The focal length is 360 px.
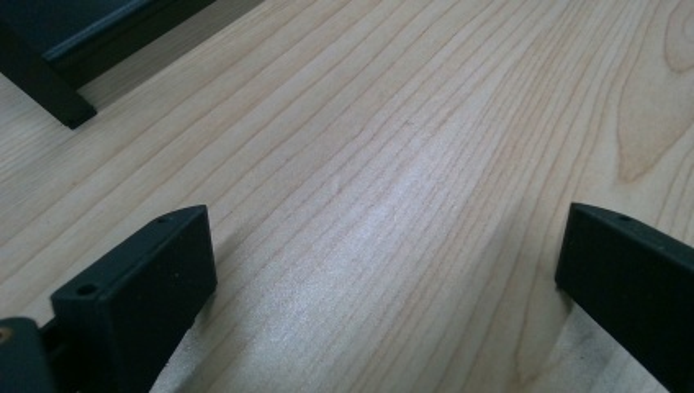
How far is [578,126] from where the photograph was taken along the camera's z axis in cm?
11.3

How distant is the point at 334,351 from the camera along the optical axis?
0.085 metres

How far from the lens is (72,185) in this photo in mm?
108

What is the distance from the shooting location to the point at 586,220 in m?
0.075

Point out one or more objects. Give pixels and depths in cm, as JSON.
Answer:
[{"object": "black shelf rack", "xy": [49, 90], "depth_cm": 10.7}]

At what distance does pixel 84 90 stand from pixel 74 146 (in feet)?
0.081

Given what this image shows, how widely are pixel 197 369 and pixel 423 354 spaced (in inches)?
2.13

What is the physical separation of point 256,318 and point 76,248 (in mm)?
57

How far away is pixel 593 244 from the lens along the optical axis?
7.4 centimetres

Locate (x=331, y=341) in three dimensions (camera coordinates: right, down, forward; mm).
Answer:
(-3, 35, 86)

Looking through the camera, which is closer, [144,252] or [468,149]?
[144,252]

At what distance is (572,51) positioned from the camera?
129 millimetres

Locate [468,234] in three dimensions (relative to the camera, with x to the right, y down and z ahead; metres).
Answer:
(0.034, 0.011, 0.098)

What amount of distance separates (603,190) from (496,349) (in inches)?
2.26

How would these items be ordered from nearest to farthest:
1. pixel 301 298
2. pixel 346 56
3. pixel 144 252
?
pixel 144 252 → pixel 301 298 → pixel 346 56

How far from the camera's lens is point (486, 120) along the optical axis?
4.54 inches

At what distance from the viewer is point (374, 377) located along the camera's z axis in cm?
8.2

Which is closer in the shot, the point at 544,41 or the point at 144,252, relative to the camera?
the point at 144,252
